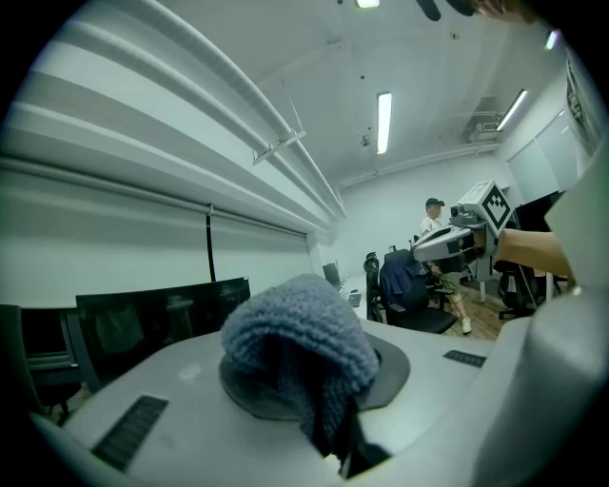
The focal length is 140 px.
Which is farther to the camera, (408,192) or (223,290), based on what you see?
(408,192)

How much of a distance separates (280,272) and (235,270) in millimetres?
592

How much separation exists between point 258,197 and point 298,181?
0.40 metres

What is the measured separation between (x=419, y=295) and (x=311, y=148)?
8.845 ft

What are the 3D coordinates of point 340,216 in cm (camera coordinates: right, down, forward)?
(68.8, -52.6, 283.6)

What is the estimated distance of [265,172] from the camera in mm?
1225

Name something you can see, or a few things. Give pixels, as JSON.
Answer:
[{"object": "grey fleecy cloth", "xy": [299, 338]}, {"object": "cap", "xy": [434, 202]}]

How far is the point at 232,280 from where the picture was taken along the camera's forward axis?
54.7 cm

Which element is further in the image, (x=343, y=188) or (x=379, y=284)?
(x=343, y=188)

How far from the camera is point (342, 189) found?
127.94 inches

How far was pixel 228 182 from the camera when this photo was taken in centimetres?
98.1

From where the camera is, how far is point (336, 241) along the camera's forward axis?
3172 mm

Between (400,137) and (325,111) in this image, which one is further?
(400,137)

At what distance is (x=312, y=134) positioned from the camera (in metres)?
2.00

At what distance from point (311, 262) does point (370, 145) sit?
2.52 m

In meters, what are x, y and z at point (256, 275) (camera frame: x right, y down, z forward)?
(-0.446, 0.297, 1.234)

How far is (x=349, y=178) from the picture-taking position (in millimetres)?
3000

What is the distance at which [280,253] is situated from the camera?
66.28 inches
